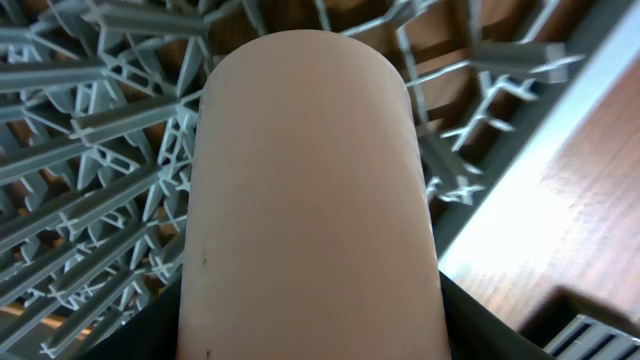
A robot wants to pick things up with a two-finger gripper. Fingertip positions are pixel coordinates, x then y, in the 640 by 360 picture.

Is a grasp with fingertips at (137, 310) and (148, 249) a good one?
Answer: No

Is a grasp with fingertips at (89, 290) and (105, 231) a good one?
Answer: Yes

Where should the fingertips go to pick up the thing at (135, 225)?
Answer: [[96, 281], [98, 241]]

